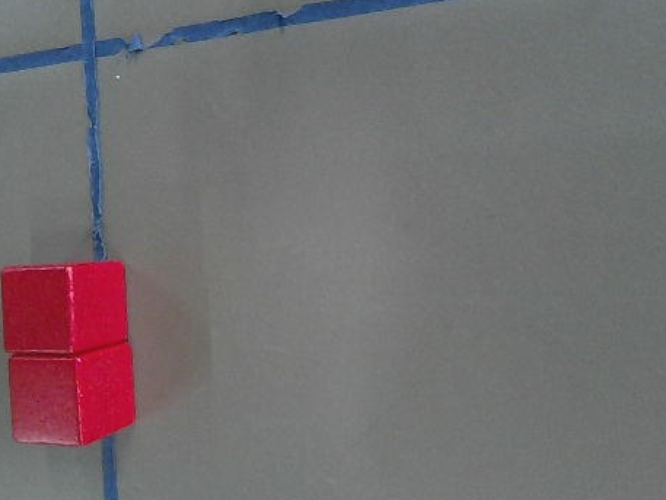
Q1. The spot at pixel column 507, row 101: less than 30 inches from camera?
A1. Yes

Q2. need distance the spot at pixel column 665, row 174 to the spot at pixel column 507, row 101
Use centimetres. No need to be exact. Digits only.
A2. 8

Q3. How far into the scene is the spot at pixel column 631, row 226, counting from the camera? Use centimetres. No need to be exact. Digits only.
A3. 33

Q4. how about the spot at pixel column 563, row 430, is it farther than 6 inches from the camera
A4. Yes

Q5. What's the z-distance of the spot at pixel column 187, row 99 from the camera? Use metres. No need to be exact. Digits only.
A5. 0.39

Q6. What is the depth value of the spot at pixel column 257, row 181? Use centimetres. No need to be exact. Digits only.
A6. 38

